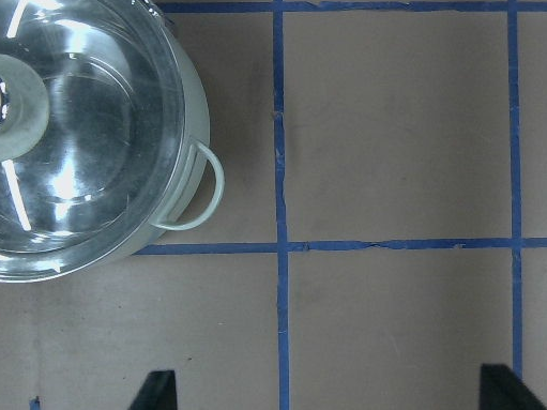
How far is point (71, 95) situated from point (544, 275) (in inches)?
18.99

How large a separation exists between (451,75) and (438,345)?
0.273 meters

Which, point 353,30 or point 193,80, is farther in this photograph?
point 353,30

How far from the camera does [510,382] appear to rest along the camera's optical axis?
0.428ft

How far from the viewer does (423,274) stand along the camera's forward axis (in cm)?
50.0

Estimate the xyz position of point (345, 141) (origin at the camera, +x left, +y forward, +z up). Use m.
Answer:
(-0.072, 0.496, 0.063)

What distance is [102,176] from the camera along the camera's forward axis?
0.442 meters

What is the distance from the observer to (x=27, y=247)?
381 mm

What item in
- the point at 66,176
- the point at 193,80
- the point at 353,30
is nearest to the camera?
the point at 193,80

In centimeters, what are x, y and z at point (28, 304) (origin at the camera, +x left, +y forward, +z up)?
(24.2, 49.9, -9.8)

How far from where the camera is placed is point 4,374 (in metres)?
0.501

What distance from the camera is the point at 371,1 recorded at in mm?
492

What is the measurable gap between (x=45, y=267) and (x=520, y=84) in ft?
1.528

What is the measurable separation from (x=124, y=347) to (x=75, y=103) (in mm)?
240

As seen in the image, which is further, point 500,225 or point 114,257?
point 500,225

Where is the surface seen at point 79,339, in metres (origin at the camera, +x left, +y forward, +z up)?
(0.192, 0.500, -0.133)

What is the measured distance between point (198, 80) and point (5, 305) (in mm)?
296

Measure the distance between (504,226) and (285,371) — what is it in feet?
0.872

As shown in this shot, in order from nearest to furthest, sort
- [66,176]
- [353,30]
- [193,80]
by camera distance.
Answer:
[193,80], [66,176], [353,30]

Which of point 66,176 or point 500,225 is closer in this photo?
point 66,176

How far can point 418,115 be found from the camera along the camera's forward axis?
495 millimetres

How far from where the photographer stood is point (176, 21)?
0.492 metres

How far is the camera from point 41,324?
1.640 feet
